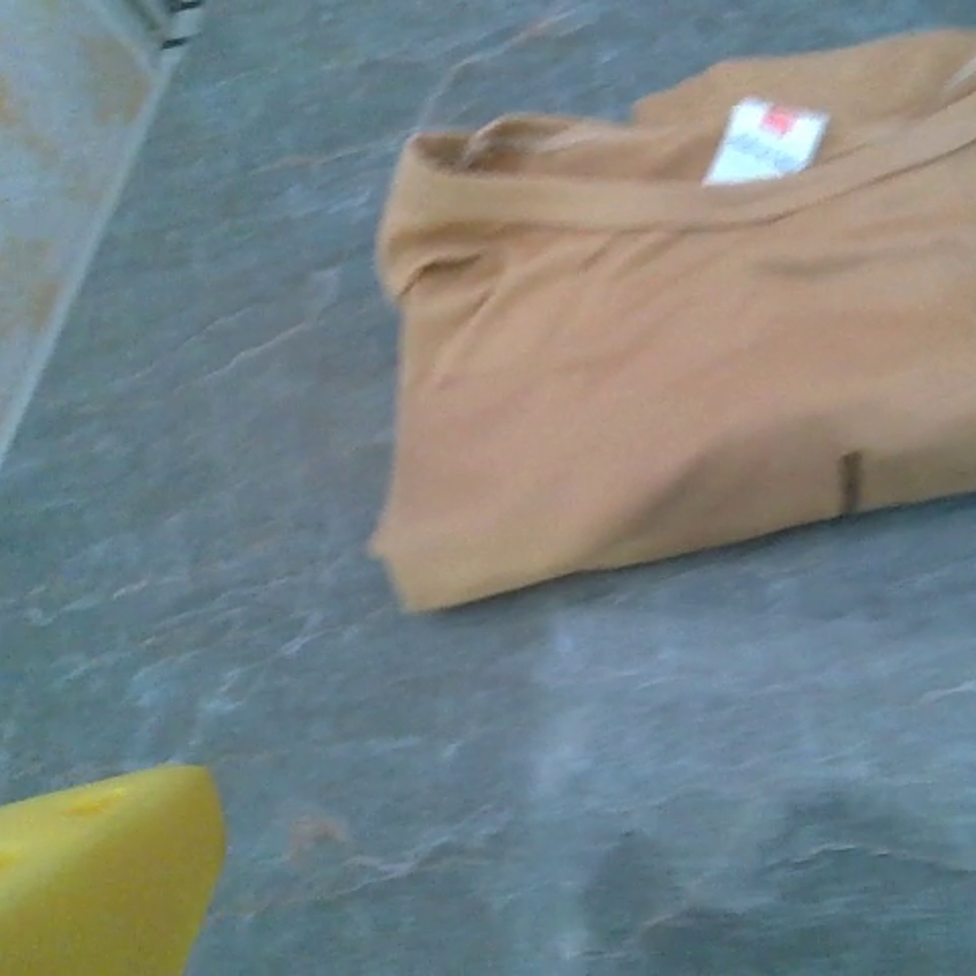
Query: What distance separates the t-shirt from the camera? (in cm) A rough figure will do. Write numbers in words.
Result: twenty centimetres
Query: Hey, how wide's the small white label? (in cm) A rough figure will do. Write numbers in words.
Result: three centimetres
